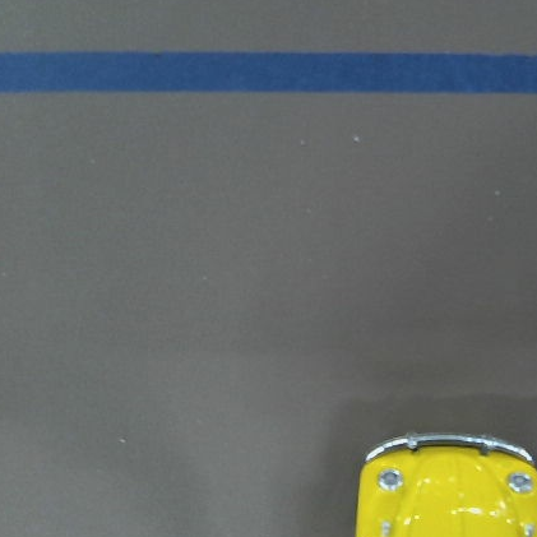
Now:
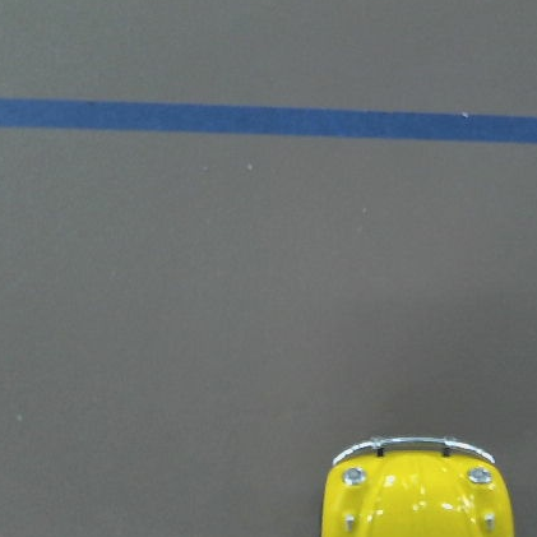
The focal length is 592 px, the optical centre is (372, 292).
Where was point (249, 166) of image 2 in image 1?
[355, 137]
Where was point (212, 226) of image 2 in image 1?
[314, 216]
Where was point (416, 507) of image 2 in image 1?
moved
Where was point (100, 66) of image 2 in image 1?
[161, 2]
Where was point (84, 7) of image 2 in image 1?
out of view
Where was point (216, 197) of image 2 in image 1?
[317, 178]
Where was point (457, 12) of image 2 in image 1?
out of view
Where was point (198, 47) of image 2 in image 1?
out of view
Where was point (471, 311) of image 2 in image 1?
out of view
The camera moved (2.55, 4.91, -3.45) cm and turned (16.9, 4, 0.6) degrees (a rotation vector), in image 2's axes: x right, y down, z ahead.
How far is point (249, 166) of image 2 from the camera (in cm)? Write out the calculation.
Same point in image 1: (355, 137)
Lens distortion: small
With the camera's turn undone = (355, 137) rotated by (-16.9, -4, -0.6) degrees = (314, 315)
Shift in y = 315 - 166 = 149 px
Pixels from centre = 315 - 292 = 23 px
Depth = (focal length * move down - pixels from centre * move ahead) / shift = (592 * 4.91 - 23 * (-3.45)) / 149 = (2906.72 - (-79.35)) / 149 = 2986.07 / 149 = 20.0 cm
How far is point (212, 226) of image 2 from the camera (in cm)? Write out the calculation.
Same point in image 1: (314, 216)
Lens distortion: small
With the camera's turn undone = (314, 216) rotated by (-16.9, -4, -0.6) degrees = (271, 393)
Shift in y = 393 - 226 = 167 px
Pixels from centre = 393 - 292 = 101 px
Depth = (focal length * move down - pixels from centre * move ahead) / shift = (592 * 4.91 - 101 * (-3.45)) / 167 = (2906.72 - (-348.45)) / 167 = 3255.17 / 167 = 19.5 cm
